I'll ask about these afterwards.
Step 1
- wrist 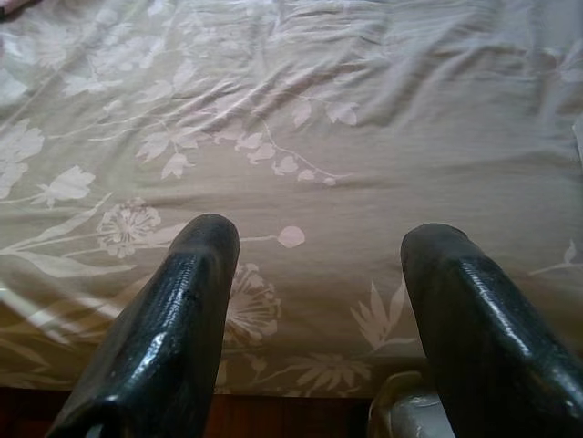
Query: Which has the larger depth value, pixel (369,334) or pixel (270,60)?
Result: pixel (270,60)
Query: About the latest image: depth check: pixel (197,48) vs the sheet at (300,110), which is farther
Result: pixel (197,48)
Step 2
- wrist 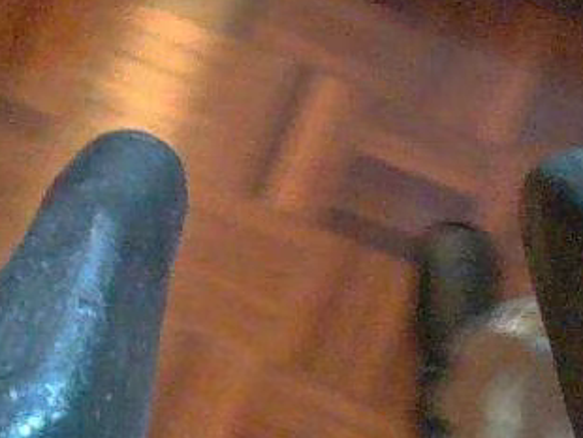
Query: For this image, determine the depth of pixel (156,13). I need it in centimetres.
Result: 66.2
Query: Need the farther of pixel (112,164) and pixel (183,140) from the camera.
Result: pixel (183,140)
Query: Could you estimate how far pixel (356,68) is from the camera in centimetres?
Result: 65.9
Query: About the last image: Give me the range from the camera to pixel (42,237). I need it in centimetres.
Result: 7.2
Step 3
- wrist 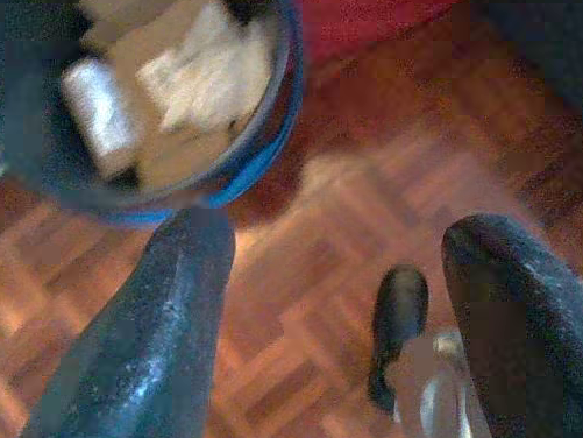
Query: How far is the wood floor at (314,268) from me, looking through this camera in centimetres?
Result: 66.7
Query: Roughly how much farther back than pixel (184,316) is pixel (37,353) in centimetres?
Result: 61.3
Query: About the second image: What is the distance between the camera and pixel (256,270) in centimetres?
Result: 66.2
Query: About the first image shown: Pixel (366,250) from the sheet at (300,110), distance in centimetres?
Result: 17.0
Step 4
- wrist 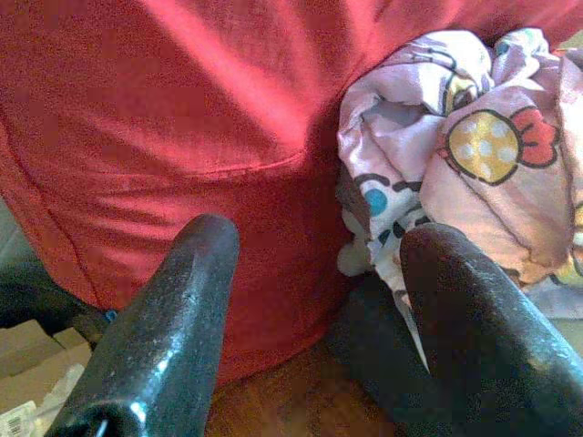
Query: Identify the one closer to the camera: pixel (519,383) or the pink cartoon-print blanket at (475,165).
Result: pixel (519,383)
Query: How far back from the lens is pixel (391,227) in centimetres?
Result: 36.5
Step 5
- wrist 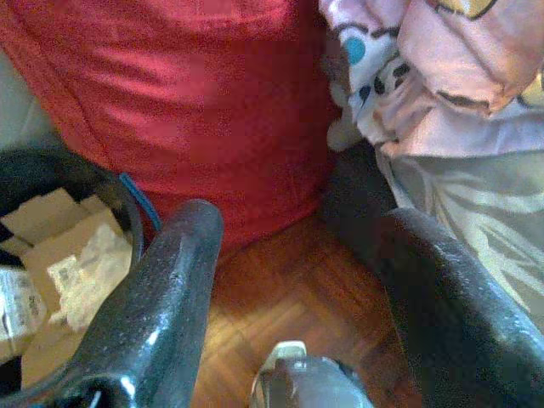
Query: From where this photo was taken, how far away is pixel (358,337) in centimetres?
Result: 60.8
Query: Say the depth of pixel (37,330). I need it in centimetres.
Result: 46.8
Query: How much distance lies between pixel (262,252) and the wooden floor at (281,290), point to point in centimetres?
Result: 8.4
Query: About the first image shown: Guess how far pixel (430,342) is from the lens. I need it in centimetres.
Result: 8.7
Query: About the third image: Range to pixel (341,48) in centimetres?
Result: 65.2
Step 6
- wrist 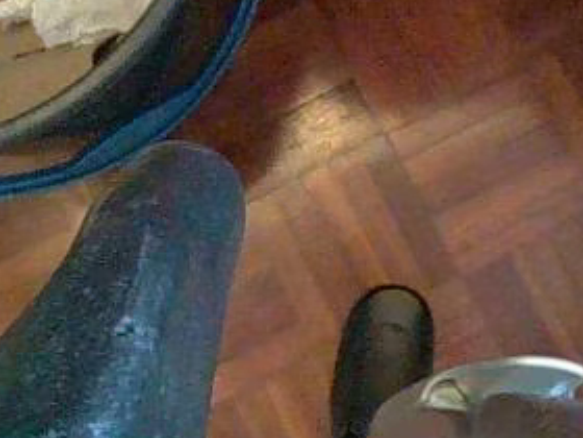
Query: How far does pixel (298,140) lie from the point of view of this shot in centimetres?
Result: 65.6
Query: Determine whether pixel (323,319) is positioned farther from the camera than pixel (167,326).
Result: yes
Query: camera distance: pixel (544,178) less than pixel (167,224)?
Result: no
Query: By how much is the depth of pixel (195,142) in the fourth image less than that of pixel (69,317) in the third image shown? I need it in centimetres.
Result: 41.7
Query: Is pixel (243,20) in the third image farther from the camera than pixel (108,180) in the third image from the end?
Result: yes
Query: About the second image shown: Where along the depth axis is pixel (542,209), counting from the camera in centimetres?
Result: 9.9
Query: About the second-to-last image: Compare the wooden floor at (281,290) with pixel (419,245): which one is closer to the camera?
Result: pixel (419,245)
